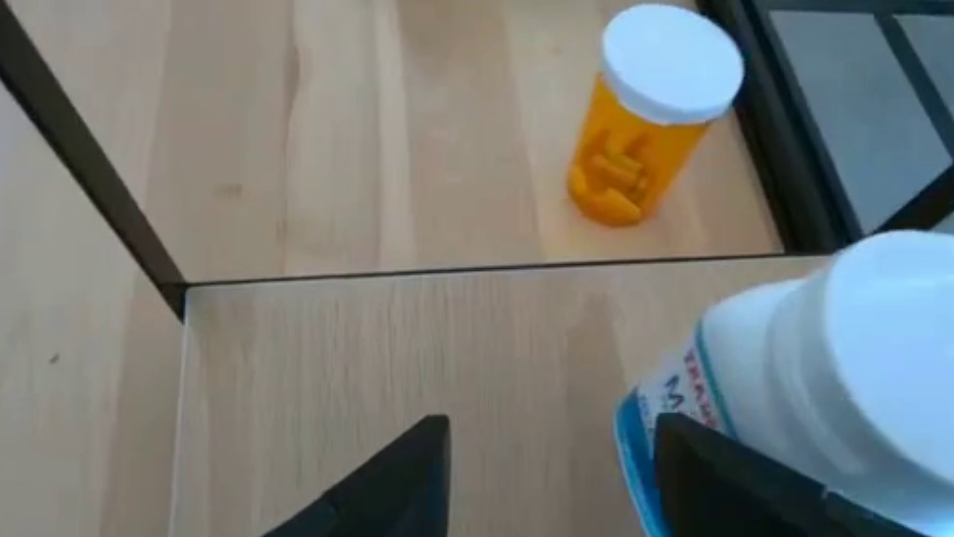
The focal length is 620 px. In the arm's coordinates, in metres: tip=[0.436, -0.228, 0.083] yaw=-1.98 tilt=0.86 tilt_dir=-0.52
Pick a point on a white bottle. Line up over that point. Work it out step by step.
White bottle: at (889, 413)
Going straight down, the gripper lands at: (525, 505)
Offset right in the image: about 0.032 m
Offset up in the image: about -0.007 m (as if seen from straight overhead; perspective puts the point's pixel above the landing spot)
Image right, in the arm's axes = (cos(yaw), sin(yaw)) = (cos(-1.98), sin(-1.98)) = (-0.398, -0.917)
Image up, in the arm's axes = (-sin(yaw), cos(yaw)) = (0.917, -0.398)
Move = offset right * image right + offset up * image up = 0.032 * (-0.398, -0.917) + (-0.007) * (0.917, -0.398) = (-0.019, -0.027) m
Goal = tip + move = (0.436, -0.228) + (-0.019, -0.027) = (0.417, -0.255) m
Distance to move = sqrt((-0.019)^2 + (-0.027)^2) = 0.033 m
Lined up before moving (within 0.02 m)? 0.033 >= 0.02, so no
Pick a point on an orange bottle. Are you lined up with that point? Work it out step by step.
Orange bottle: at (649, 115)
Going straight down, the gripper lands at: (525, 505)
Offset right in the image: about 0.036 m
Offset up in the image: about 0.116 m
Image right, in the arm's axes = (cos(yaw), sin(yaw)) = (cos(-1.98), sin(-1.98)) = (-0.398, -0.917)
Image up, in the arm's axes = (-sin(yaw), cos(yaw)) = (0.917, -0.398)
Move = offset right * image right + offset up * image up = 0.036 * (-0.398, -0.917) + 0.116 * (0.917, -0.398) = (0.092, -0.079) m
Goal = tip + move = (0.436, -0.228) + (0.092, -0.079) = (0.528, -0.307) m
Distance to move = sqrt(0.092^2 + (-0.079)^2) = 0.121 m
Lined up (within 0.02 m)? 0.121 >= 0.02, so no
